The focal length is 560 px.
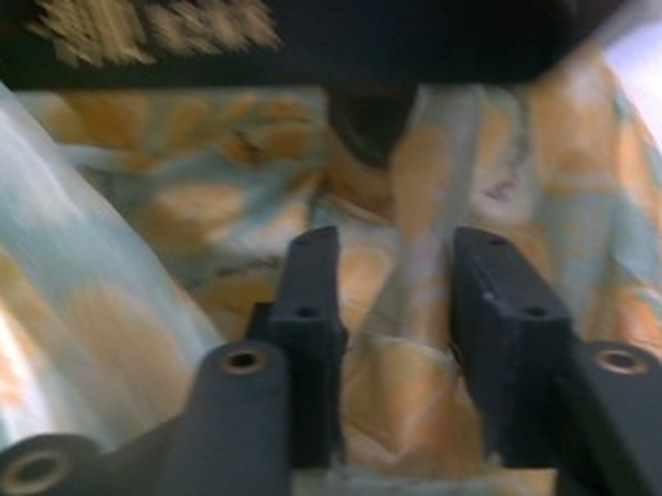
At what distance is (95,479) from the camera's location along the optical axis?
0.185ft

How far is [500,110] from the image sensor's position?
0.442ft

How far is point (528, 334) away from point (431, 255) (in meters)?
0.03

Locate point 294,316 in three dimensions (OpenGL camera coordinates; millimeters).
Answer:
(-5, -9, -74)

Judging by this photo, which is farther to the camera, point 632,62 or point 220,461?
point 632,62

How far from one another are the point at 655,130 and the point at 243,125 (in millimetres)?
193

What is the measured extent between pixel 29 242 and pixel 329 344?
6.0 centimetres

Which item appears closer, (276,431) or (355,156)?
(276,431)

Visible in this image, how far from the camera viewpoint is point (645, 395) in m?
0.06

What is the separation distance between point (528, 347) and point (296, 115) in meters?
0.19

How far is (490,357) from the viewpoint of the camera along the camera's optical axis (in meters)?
0.08

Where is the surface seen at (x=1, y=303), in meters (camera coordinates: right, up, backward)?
(-0.055, -0.009, -0.094)

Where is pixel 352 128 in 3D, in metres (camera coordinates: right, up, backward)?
(0.008, 0.045, -0.208)

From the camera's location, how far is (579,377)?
6.5 cm

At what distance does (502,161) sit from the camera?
5.20 inches

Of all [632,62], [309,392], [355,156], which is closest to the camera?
[309,392]

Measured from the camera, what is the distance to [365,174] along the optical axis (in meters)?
0.22

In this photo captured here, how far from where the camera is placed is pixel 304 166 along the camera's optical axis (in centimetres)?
24.5

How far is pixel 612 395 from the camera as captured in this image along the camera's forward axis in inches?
2.38

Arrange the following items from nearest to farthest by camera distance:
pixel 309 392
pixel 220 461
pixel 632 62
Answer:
pixel 220 461 → pixel 309 392 → pixel 632 62

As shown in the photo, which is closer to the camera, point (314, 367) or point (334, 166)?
point (314, 367)

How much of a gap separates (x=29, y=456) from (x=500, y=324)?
0.06 m

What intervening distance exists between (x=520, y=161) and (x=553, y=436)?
0.08 metres
